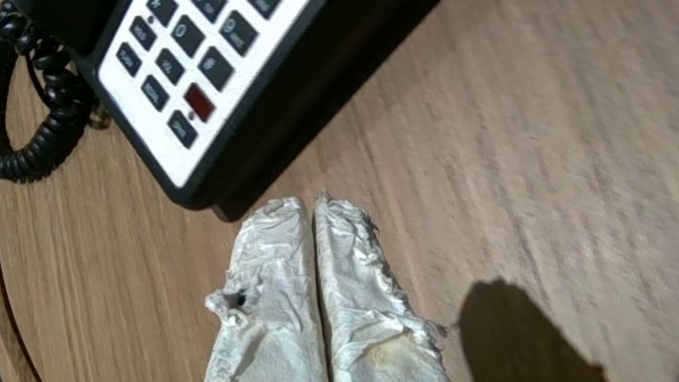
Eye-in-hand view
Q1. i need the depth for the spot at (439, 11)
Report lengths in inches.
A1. 9.3 inches

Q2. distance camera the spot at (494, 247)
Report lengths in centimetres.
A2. 21.4 centimetres

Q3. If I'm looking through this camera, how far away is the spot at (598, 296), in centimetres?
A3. 19.7 centimetres

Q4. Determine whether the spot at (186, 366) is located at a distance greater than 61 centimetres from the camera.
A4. Nope

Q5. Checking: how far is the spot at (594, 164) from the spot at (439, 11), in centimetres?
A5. 7.6 centimetres

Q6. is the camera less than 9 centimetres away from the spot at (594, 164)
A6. Nope

